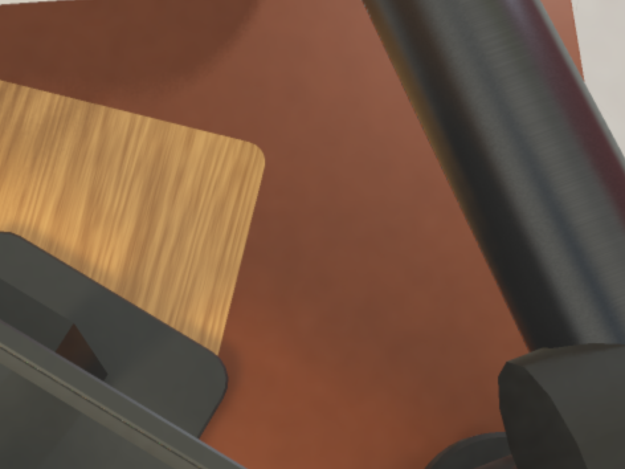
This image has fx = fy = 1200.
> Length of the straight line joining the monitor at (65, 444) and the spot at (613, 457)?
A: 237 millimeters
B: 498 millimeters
B
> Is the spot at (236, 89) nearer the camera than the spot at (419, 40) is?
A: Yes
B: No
B
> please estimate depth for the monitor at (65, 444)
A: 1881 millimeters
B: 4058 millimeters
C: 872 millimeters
C
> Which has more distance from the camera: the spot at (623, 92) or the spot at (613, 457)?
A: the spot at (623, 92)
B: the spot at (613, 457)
A
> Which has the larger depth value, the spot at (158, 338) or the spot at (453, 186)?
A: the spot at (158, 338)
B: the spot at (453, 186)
A
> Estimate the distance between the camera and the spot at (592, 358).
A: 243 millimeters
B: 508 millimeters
B
